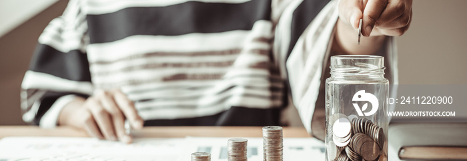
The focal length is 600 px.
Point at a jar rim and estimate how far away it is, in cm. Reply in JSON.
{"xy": [356, 56], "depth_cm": 73.4}
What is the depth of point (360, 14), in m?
0.674
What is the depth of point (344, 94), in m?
0.719
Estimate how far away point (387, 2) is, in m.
0.710
